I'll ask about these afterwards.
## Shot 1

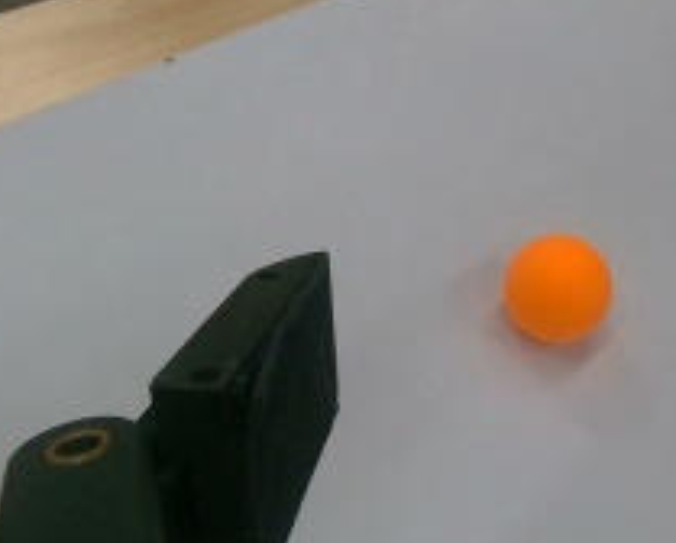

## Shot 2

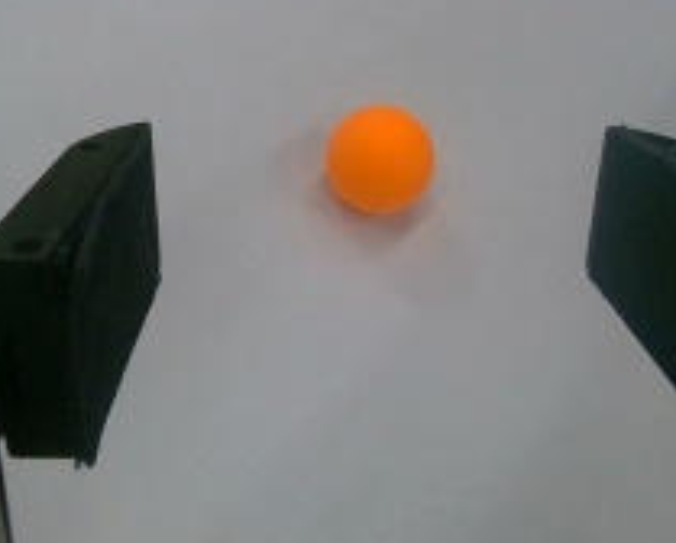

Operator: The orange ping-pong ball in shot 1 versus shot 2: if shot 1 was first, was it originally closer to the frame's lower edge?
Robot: yes
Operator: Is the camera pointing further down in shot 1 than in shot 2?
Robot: no
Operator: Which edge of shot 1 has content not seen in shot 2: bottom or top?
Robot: top
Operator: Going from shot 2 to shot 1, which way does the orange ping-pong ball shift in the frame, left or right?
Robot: right
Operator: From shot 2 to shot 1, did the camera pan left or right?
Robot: left
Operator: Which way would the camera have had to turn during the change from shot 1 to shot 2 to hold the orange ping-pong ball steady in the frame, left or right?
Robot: left
